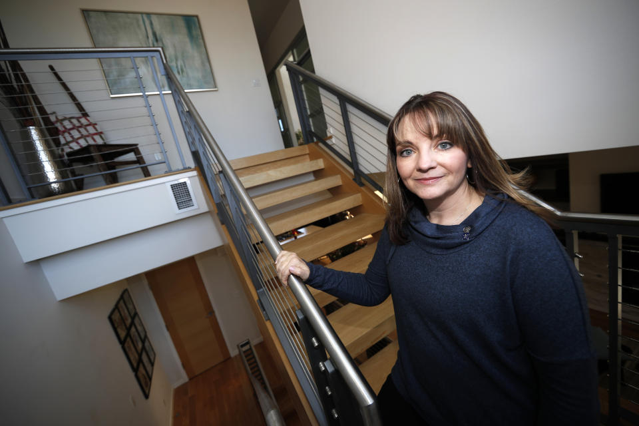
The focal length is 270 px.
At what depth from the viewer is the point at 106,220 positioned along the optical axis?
6.64 ft

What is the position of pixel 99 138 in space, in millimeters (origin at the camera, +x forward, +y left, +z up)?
(3170, 2596, 884)

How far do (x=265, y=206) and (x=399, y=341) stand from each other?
5.26 feet

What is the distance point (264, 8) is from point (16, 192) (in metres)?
5.38

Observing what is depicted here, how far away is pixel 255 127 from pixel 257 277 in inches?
123

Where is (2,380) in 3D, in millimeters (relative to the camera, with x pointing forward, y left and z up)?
(1380, 1626, -860)

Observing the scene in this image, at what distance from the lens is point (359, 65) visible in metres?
2.40

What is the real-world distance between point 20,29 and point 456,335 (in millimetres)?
4804

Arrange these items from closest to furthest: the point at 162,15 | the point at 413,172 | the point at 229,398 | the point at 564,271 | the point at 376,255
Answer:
the point at 564,271
the point at 413,172
the point at 376,255
the point at 162,15
the point at 229,398

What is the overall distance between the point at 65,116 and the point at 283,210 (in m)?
2.75

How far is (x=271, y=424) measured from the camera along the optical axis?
7.22ft

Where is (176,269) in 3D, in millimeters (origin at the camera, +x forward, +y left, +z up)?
(5066, 2693, -1074)

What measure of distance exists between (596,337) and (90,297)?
4769 mm

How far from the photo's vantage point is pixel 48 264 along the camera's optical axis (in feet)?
6.53

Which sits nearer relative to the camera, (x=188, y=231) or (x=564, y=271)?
(x=564, y=271)

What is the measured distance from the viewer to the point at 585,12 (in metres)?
1.19

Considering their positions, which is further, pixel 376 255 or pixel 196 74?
pixel 196 74

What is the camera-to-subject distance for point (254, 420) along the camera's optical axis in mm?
4137

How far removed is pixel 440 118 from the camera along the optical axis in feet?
2.38

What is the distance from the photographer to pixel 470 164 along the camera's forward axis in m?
0.78

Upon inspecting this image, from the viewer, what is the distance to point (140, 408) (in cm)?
312

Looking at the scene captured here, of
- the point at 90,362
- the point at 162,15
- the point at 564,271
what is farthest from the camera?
the point at 162,15

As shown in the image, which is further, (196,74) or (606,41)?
(196,74)
